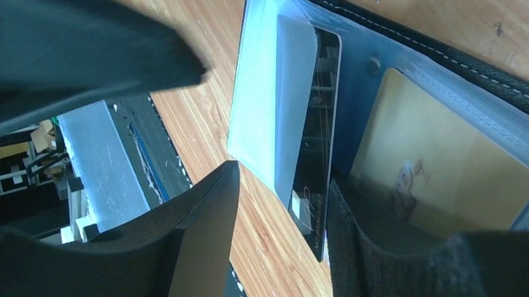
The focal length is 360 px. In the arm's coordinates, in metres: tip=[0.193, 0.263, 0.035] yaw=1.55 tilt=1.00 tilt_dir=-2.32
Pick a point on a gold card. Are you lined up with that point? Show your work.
Gold card: at (434, 170)
Where the gripper would land if lowered straight down: (284, 166)
Offset right in the picture ≈ 0.063 m
Offset up in the picture ≈ 0.017 m
Picture right, in the arm's axes = (cos(yaw), sin(yaw)) = (cos(1.55), sin(1.55)) = (0.021, 1.000)
Picture up, in the arm's axes = (-sin(yaw), cos(yaw)) = (-1.000, 0.021)
Move = offset right × picture right + offset up × picture up = 0.063 × (0.021, 1.000) + 0.017 × (-1.000, 0.021) = (-0.016, 0.063) m
Goal = tip + move = (0.193, 0.263) + (-0.016, 0.063) = (0.177, 0.326) m
Distance to move = √((-0.016)² + 0.063²) = 0.065 m
Lined up (within 0.02 m)? 0.065 ≥ 0.02, so no
